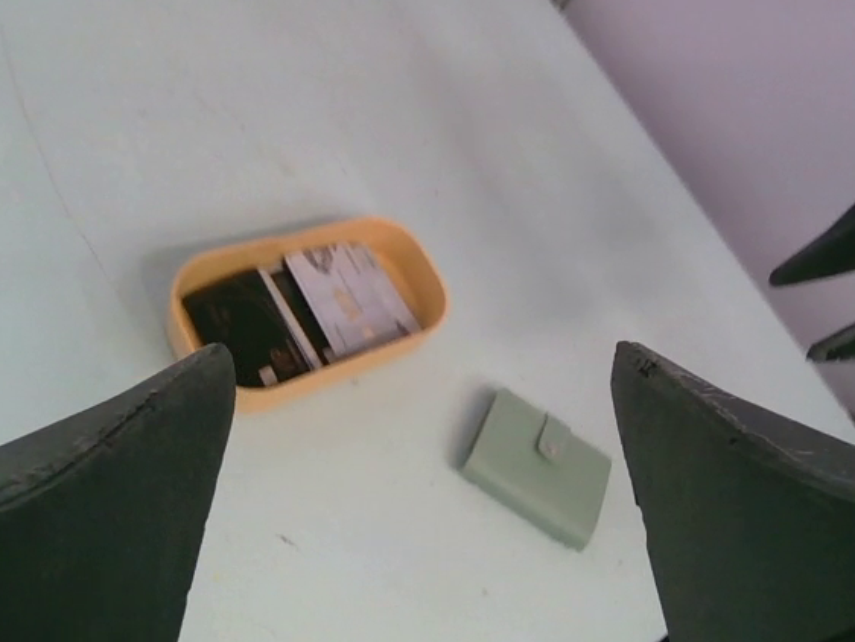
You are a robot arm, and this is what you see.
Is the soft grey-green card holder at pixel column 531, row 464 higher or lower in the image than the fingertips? Lower
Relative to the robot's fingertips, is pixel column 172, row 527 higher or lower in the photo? Lower
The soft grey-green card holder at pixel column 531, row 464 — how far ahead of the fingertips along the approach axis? 11.3 cm
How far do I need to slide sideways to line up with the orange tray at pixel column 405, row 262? 1.6 cm to the left
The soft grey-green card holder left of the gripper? No
